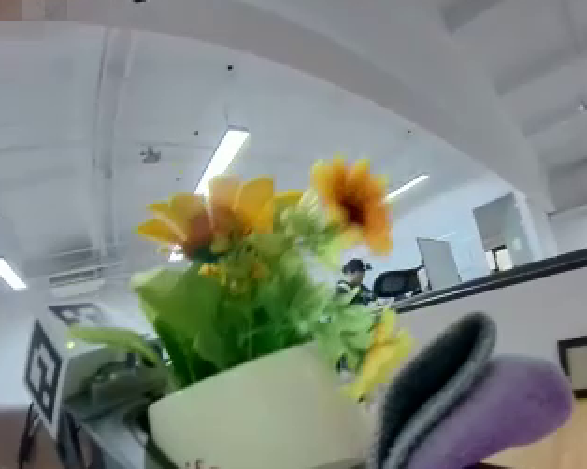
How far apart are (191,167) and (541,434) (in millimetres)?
4437

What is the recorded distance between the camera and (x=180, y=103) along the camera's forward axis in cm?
311.7

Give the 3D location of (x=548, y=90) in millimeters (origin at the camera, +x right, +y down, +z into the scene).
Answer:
(3168, -2315, 2834)

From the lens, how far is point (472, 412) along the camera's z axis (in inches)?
2.22

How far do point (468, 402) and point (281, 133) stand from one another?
406.6 centimetres

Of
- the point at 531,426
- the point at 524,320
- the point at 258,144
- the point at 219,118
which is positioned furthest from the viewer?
the point at 258,144

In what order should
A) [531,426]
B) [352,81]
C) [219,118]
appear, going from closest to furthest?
1. [531,426]
2. [352,81]
3. [219,118]

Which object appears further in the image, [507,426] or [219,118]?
[219,118]

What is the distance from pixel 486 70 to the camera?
282.1cm

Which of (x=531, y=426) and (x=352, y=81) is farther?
(x=352, y=81)

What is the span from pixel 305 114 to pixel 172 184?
2.069 meters

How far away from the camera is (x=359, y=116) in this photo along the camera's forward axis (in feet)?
12.392

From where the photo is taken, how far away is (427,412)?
6.3cm

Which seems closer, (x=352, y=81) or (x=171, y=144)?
(x=352, y=81)

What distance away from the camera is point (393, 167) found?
5021mm

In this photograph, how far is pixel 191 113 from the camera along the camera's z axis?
327.1 cm

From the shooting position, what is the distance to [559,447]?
0.182 metres

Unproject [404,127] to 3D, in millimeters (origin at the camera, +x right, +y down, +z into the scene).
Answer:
(1510, -1644, 4021)

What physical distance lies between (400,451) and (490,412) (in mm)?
29

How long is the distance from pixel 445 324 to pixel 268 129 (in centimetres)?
362.7

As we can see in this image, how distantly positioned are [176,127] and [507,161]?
3.843m

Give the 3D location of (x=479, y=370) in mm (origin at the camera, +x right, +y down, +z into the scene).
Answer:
(53, 39, 63)

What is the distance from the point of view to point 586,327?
0.952ft
